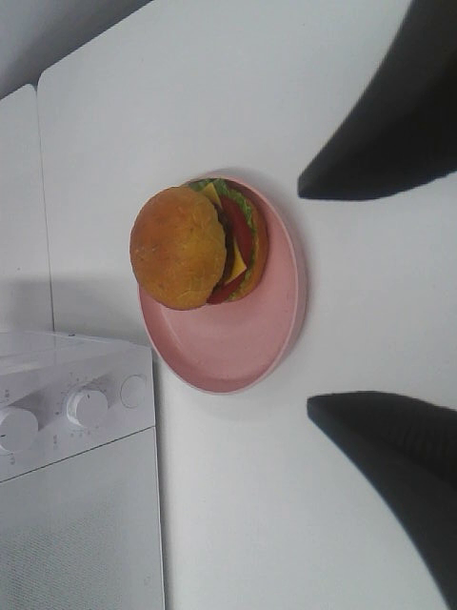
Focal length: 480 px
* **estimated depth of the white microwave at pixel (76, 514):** 18.5 inches.
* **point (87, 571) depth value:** 18.8 inches.
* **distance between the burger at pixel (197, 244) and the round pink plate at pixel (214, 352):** 5.7 inches.
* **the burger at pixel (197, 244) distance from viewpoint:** 14.6 inches.
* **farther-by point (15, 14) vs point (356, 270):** 12.4 inches.
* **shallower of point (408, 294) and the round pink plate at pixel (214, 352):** Point (408, 294).
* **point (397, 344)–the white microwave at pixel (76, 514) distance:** 13.5 inches.
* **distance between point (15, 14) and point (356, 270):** 25.1 inches.
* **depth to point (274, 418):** 17.5 inches.
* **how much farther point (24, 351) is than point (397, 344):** 7.0 inches.
